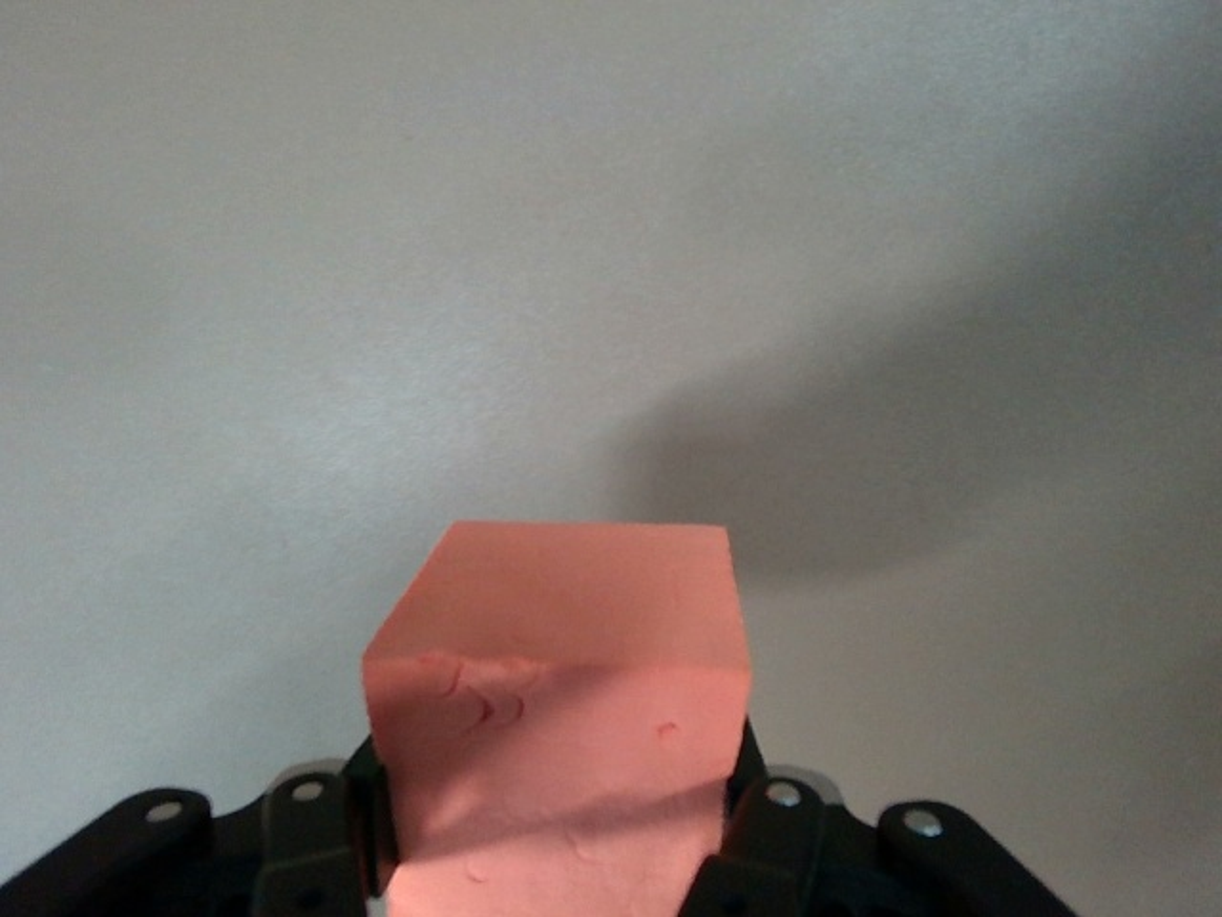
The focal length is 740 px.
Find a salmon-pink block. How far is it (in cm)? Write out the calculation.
Position in the image: (558, 673)
Opposite edges: (371, 719), (743, 719)
Size in pixels = 743 - 371 = 372 px
Actual size ≈ 6.0 cm
Depth = focal length · actual size / size in pixels = 740 · 6.0 / 372 = 11.9 cm
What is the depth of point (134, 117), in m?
0.224
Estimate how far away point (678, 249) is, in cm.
21.8
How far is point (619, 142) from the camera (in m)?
0.212
